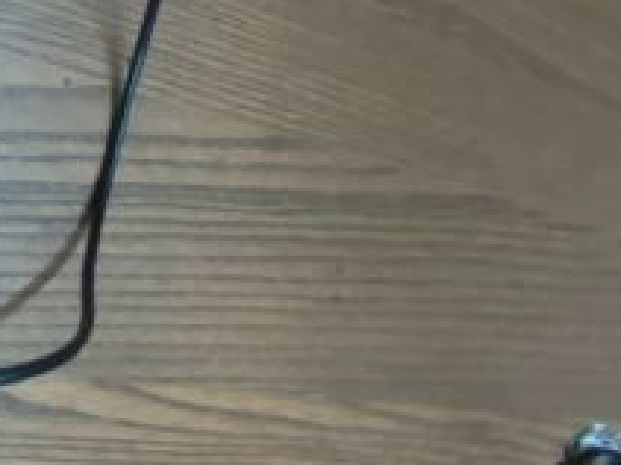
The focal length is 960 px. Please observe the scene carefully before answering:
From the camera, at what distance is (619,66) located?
0.685 meters

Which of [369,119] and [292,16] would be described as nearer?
[292,16]

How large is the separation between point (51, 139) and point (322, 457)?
20.7 centimetres

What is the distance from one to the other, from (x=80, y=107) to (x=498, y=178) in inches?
11.21

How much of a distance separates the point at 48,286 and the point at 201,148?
3.86 inches

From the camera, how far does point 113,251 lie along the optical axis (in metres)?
0.388

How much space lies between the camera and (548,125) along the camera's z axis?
2.033 feet

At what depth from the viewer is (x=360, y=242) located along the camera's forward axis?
496 millimetres

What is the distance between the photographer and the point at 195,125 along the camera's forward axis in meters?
0.420

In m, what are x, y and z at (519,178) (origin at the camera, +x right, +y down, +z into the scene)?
(0.118, -0.033, 0.597)

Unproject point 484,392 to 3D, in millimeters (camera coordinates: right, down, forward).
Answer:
(90, 86, 565)

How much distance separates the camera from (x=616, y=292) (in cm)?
67.0

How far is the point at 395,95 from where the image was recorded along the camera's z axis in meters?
0.518

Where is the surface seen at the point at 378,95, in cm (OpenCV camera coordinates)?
(3.3, -7.1, 50.8)

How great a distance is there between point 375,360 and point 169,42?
0.194 meters

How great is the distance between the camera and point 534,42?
0.612 meters

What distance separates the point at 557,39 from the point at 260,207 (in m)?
0.276

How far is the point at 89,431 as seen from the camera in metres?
0.379
